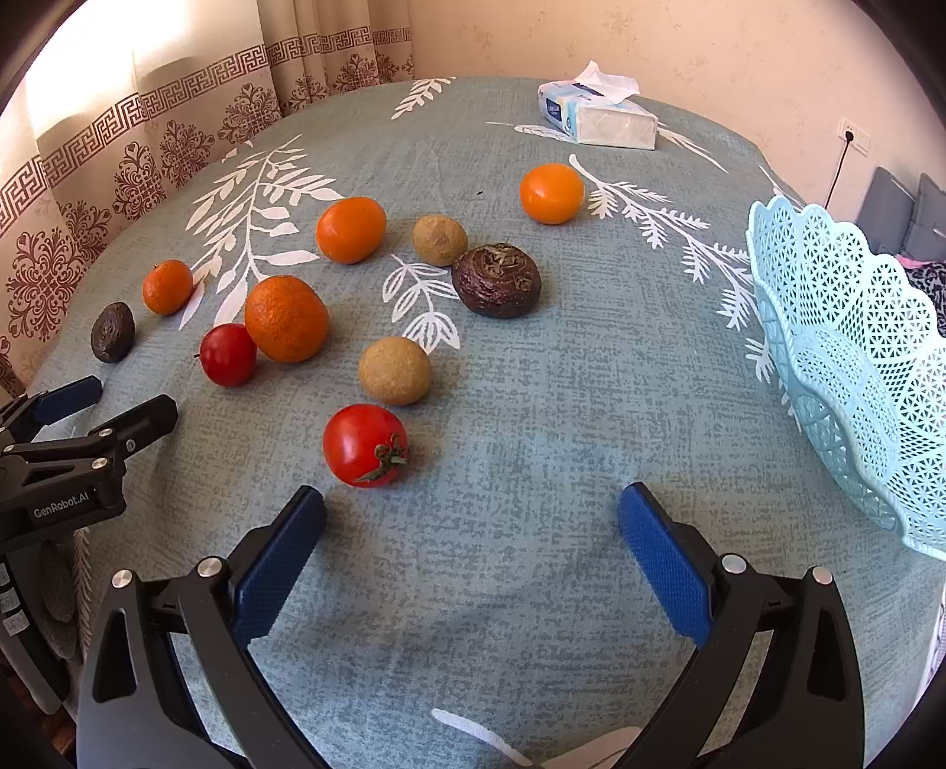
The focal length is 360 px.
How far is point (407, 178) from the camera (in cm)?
24.7
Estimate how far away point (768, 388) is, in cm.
12.8
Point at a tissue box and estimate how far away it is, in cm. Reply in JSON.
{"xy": [573, 107], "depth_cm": 25.5}
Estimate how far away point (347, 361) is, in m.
0.147
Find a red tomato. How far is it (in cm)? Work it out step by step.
Location: (362, 442)
Edges: (365, 403), (365, 487)
Size in the image = 487 - 403 = 84 px
True size ~ 2.5 cm
Depth = focal length * true size / size in the image = 360 * 2.5 / 84 = 10.7 cm
